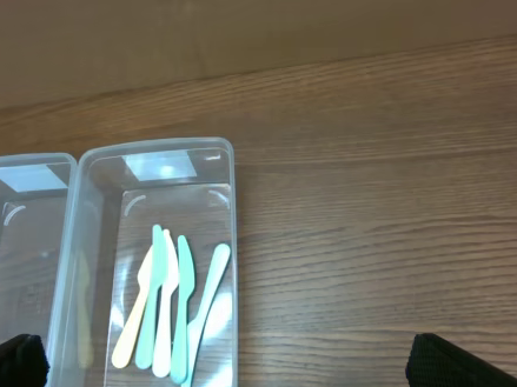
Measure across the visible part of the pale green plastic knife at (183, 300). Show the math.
Actual size ≈ 16.3 cm
Edges: (179, 384), (187, 244)
Size in the image = √((187 − 179)² + (384 − 244)²) = 140 px
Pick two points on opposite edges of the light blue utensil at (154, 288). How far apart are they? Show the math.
Actual size ≈ 16.4 cm
Edges: (143, 369), (162, 234)
Size in the image = √((162 − 143)² + (369 − 234)²) = 136 px
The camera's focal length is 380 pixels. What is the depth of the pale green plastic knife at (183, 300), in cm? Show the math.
Depth = focal length × actual size / size in the image = 380 × 16.3 / 140 = 44.2 cm
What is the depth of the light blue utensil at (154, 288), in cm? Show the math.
Depth = focal length × actual size / size in the image = 380 × 16.4 / 136 = 45.8 cm
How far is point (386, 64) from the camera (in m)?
0.54
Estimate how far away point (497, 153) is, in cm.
46.6
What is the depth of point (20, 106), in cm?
63.8
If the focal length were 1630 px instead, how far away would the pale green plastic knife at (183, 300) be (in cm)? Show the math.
Depth = focal length × actual size / size in the image = 1630 × 16.3 / 140 = 189.8 cm
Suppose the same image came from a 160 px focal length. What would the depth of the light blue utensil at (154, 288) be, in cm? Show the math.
Depth = focal length × actual size / size in the image = 160 × 16.4 / 136 = 19.3 cm
